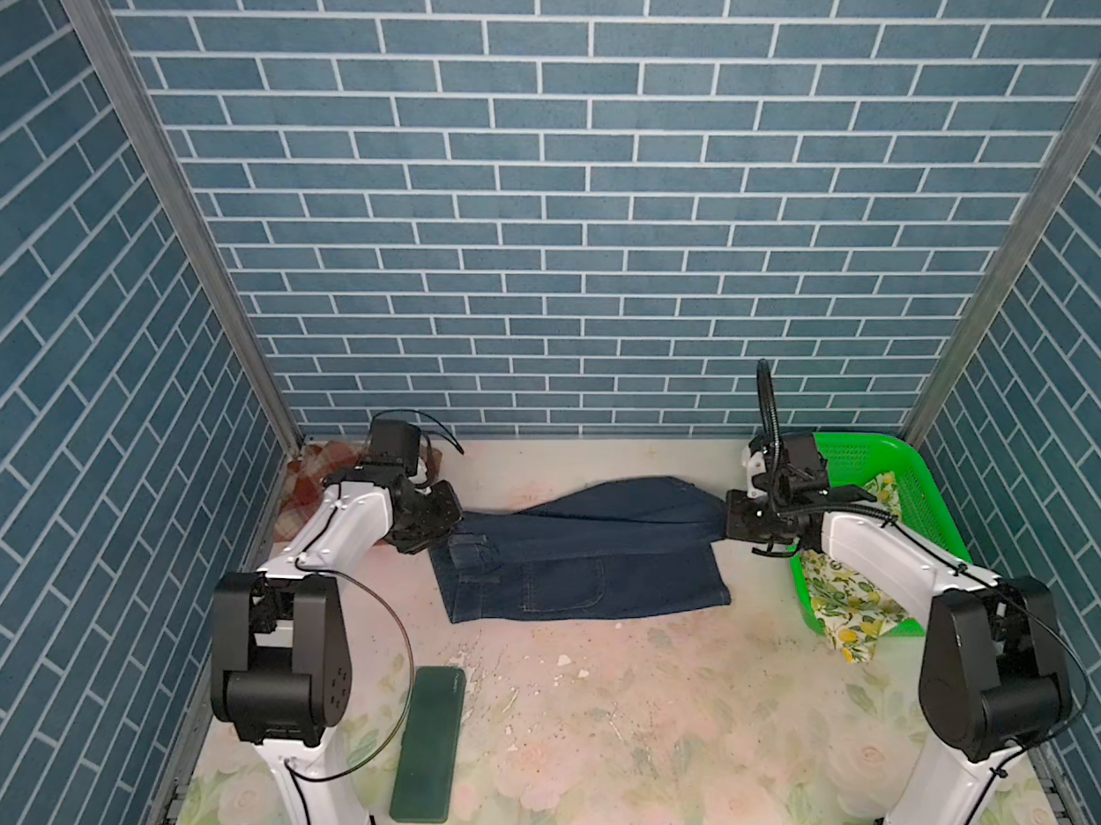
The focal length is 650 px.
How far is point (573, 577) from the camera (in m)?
1.034
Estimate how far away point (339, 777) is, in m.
0.497
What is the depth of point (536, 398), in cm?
120.8
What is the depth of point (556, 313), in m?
1.068
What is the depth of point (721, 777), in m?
0.847
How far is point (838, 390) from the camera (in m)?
1.199
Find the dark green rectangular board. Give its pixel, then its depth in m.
(427, 746), 0.851 m
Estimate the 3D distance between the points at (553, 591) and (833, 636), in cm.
41.0
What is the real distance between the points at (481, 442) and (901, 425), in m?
0.820
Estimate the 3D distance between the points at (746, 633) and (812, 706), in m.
0.135
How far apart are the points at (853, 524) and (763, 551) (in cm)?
20.7
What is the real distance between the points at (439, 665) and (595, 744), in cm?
25.2
